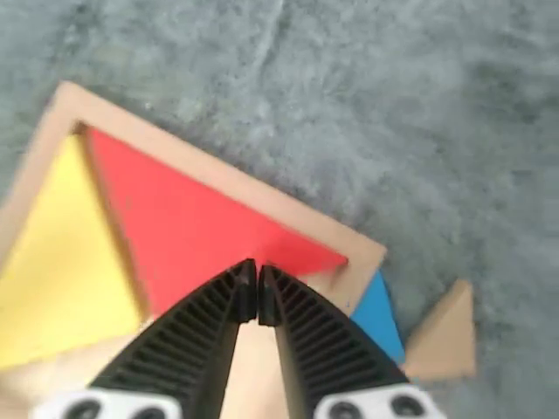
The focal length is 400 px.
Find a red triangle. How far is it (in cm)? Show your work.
Pixel: (193, 219)
Opposite edges: (155, 315), (219, 191)
Apparent size = √((219 − 155)² + (315 − 191)²) = 140 px
True size ≈ 4.8 cm
Distance = focal length × true size ÷ apparent size = 400 × 4.8 ÷ 140 = 13.7 cm
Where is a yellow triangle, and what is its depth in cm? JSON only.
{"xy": [52, 263], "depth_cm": 13.3}
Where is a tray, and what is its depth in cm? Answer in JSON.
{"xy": [228, 183], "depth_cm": 13.3}
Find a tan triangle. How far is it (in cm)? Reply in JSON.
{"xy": [445, 335], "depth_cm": 14.1}
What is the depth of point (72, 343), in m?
0.136
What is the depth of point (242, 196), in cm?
13.4
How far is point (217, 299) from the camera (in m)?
0.106
